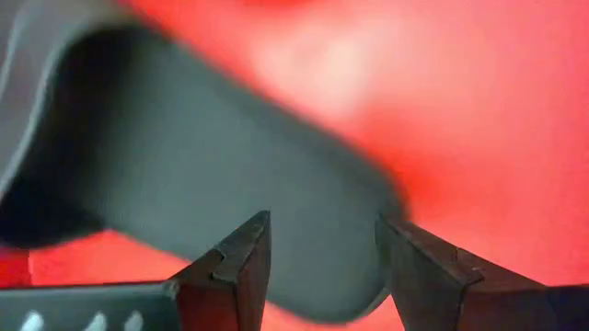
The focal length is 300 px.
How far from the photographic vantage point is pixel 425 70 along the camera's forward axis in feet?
0.395

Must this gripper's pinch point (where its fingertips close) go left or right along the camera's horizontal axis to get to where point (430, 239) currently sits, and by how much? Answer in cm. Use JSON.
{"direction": "right", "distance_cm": 2.5}

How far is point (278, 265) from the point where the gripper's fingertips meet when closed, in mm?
55

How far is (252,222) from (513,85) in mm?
110

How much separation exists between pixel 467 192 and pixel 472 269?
72mm

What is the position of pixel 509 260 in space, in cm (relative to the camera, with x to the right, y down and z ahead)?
(8.9, 3.8, 12.3)

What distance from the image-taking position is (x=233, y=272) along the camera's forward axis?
62 millimetres

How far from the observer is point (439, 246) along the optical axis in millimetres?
74

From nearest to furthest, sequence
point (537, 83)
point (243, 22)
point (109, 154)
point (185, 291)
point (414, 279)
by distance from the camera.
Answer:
point (185, 291), point (414, 279), point (537, 83), point (243, 22), point (109, 154)

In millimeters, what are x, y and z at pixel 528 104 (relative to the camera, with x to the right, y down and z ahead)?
(88, -24, 112)

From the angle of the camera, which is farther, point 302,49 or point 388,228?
point 302,49

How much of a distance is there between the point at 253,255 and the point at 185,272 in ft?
0.052

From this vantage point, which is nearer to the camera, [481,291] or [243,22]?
[481,291]

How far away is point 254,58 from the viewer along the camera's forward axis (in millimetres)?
138

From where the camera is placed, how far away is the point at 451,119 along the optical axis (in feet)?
0.397

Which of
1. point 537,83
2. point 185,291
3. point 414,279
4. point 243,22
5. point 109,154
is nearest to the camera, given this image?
point 185,291

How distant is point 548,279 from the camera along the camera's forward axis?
0.120m

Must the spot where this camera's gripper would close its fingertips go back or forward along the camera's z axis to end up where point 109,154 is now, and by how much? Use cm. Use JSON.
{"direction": "forward", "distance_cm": 6.0}

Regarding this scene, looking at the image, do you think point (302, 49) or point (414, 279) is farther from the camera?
point (302, 49)

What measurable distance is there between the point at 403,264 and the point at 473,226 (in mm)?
61

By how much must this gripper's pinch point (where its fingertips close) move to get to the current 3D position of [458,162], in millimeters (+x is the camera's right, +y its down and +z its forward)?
(57, -22, 13)

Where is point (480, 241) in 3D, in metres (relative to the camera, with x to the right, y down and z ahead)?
(0.078, 0.031, 0.125)

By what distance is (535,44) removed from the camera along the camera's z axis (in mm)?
109

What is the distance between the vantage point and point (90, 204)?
0.178 meters

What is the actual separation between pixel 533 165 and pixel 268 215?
0.104 metres

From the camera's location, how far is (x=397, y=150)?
0.423 ft

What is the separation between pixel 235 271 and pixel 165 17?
0.136 meters
